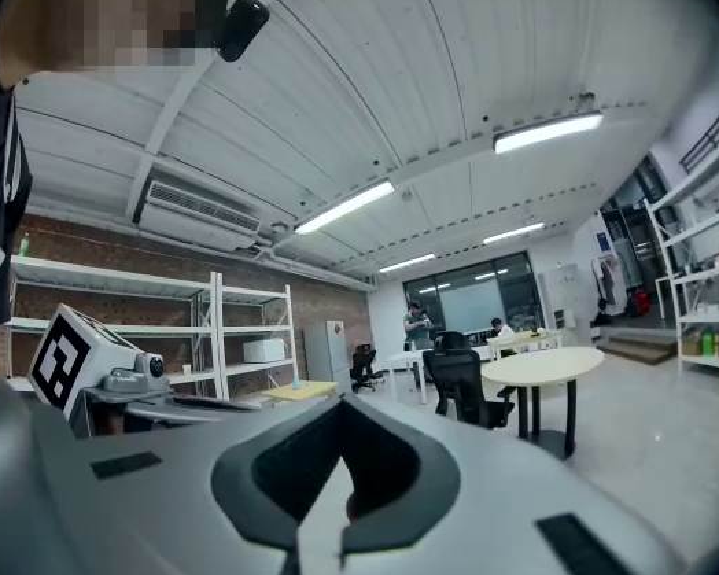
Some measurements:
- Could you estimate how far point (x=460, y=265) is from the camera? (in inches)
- The camera is 225.6 in from point (x=460, y=265).
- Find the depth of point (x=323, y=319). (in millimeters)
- 4504 mm.
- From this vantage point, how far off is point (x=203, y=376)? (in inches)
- Depth: 59.9 in.
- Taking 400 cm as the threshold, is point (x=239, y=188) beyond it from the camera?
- no
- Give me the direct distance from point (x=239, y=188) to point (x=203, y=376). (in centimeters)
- roughly 205.6 cm
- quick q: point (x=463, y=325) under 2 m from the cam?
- no
